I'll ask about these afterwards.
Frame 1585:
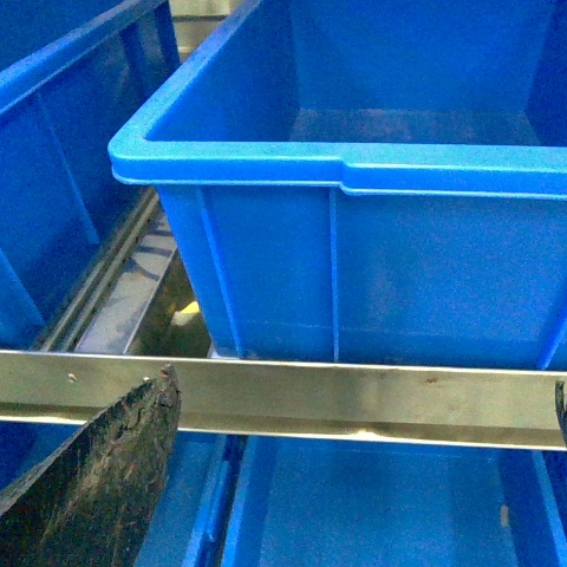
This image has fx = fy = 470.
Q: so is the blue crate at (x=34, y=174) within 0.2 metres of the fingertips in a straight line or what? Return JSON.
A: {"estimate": false}
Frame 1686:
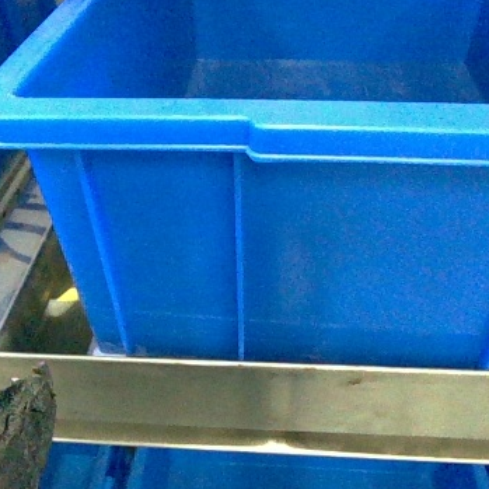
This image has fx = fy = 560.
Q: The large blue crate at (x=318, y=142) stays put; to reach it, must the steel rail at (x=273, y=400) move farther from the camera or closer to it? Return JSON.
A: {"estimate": "closer"}
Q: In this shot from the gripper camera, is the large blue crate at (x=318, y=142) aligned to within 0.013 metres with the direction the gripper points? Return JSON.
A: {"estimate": false}
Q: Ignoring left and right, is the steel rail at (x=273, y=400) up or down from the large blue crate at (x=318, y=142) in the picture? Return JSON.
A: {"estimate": "down"}
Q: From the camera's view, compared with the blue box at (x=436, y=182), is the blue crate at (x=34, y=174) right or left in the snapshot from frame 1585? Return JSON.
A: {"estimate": "left"}
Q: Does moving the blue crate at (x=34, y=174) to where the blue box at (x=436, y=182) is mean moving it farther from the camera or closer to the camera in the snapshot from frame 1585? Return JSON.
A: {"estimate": "closer"}
